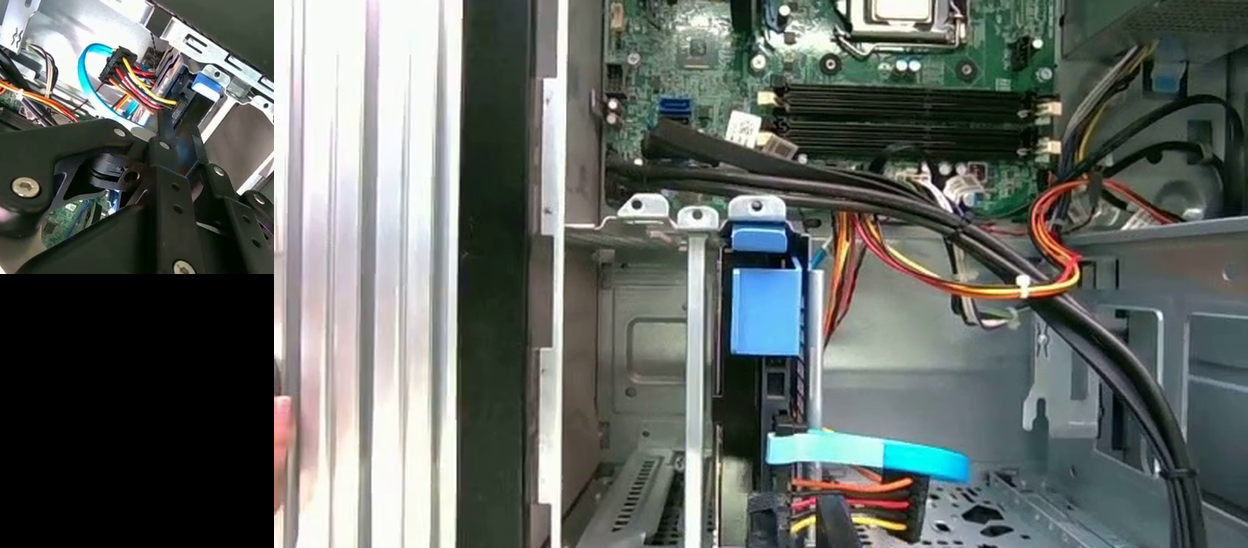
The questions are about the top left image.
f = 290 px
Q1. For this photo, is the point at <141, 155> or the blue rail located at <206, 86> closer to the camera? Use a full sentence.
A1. Between the point at <141, 155> and the blue rail located at <206, 86>, the lens is nearest to the point at <141, 155>.

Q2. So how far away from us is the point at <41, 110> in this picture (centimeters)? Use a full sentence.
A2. Relative to the camera, the point at <41, 110> sits at a depth of 27.2 centimeters.

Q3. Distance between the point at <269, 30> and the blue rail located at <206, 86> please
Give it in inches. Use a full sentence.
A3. distance from the point at <269, 30> to the blue rail located at <206, 86> is roughly 1.7 inches

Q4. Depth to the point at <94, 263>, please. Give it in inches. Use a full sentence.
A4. The depth of the point at <94, 263> is 2.5 inches.

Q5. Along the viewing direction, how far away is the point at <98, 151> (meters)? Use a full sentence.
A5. Seen from the camera, the point at <98, 151> lies at a depth of 0.103 meters.

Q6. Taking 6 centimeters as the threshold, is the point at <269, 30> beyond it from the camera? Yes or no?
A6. yes

